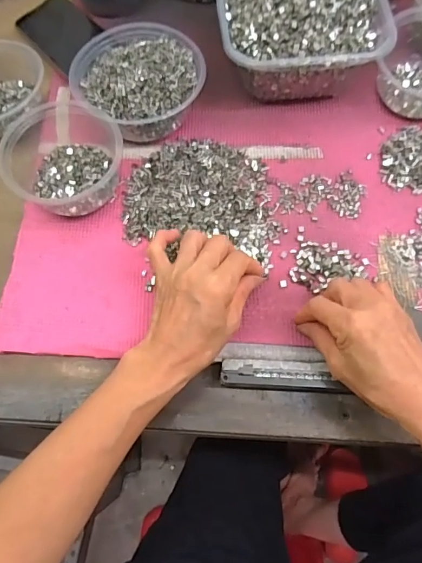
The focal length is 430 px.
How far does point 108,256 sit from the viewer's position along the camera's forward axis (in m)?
0.427

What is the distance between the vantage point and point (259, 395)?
384 mm

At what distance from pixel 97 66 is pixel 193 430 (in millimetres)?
380

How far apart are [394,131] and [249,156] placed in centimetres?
16.6

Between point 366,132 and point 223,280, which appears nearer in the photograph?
point 223,280

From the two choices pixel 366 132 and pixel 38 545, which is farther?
pixel 366 132

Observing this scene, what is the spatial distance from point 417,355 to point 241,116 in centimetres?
32.1

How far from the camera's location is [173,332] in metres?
0.334

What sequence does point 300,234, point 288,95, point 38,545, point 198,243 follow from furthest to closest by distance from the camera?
point 288,95, point 300,234, point 198,243, point 38,545

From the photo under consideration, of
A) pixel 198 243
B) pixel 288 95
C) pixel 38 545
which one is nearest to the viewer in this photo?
pixel 38 545

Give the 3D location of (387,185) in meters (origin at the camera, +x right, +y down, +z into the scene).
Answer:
(0.186, -0.101, 0.448)

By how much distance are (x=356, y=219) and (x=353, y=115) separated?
0.135 m

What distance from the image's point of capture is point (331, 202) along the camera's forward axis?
0.441 m

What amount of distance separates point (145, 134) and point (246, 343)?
24.5cm

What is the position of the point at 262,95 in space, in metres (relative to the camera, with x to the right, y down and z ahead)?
(0.057, -0.207, 0.473)

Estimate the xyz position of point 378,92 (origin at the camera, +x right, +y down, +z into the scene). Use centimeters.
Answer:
(19.0, -21.4, 48.4)

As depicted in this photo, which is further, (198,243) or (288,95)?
(288,95)

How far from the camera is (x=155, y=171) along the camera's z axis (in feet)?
1.491

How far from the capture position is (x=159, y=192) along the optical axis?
0.437 metres

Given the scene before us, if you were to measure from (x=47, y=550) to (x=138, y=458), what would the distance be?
2.439ft

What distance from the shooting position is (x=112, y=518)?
0.947m

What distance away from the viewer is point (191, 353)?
0.332 m

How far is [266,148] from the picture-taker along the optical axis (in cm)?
46.8
